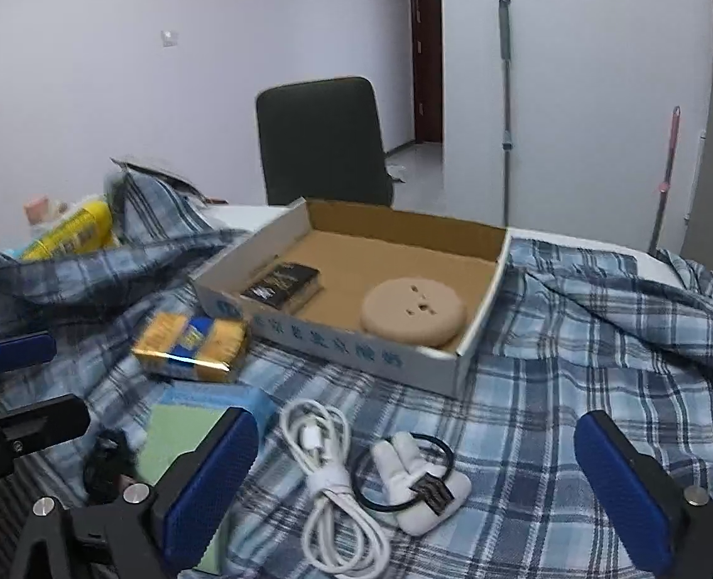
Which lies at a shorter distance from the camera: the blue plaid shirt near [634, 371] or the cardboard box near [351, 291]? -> The blue plaid shirt is closer.
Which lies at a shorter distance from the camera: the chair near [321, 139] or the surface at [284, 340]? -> The surface at [284, 340] is closer.
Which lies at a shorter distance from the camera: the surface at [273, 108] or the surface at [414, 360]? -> The surface at [414, 360] is closer.
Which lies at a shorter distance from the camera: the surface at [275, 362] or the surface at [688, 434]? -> The surface at [688, 434] is closer.
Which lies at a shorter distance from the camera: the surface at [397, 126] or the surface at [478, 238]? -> The surface at [478, 238] is closer.
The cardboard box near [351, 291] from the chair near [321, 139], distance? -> I get 85.7 centimetres.
